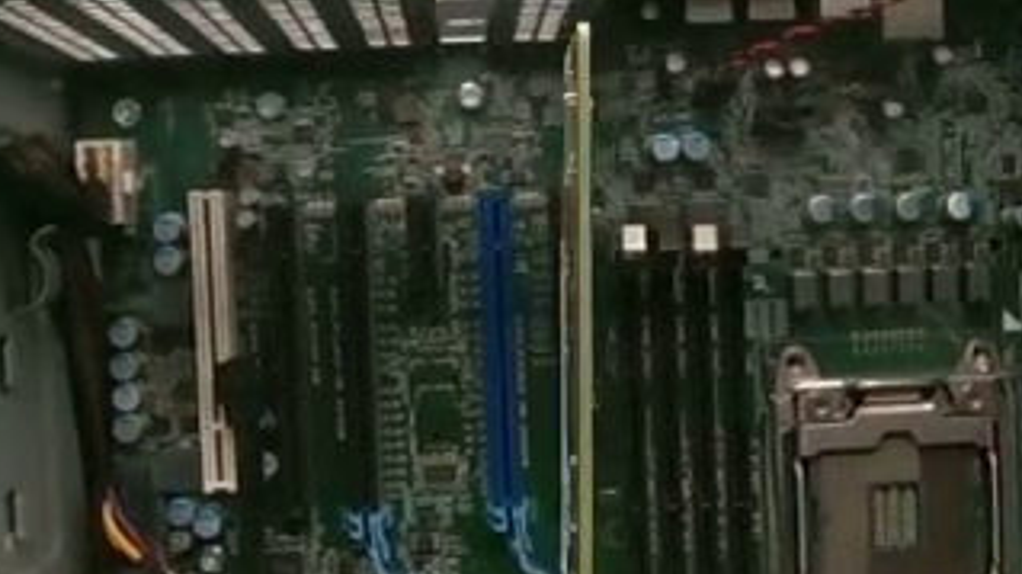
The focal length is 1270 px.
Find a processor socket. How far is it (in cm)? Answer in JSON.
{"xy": [892, 540], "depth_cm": 37.5}
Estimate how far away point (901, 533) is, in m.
0.376
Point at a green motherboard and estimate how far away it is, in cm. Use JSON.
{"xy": [828, 261], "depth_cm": 37.5}
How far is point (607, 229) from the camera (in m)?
0.373
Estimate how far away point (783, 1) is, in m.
0.358
